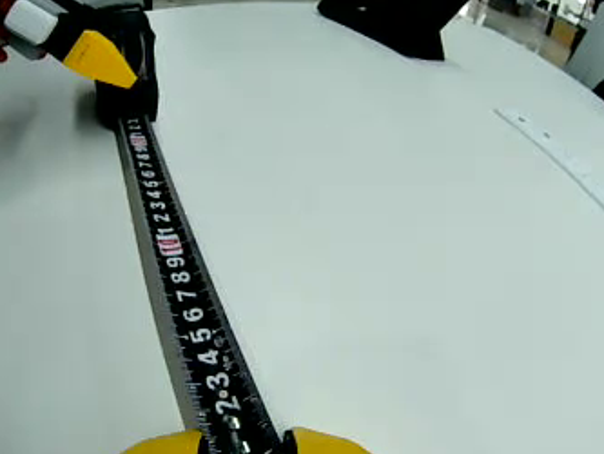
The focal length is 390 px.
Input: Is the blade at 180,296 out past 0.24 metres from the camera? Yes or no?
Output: No.
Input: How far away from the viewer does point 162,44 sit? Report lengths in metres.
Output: Around 0.392 metres.
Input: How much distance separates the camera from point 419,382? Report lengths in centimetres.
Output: Around 15.0 centimetres.
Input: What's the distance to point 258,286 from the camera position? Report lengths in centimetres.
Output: Around 17.2 centimetres.
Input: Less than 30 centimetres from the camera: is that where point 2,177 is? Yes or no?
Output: Yes.
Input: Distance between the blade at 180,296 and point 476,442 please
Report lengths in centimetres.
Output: Around 13.9 centimetres.
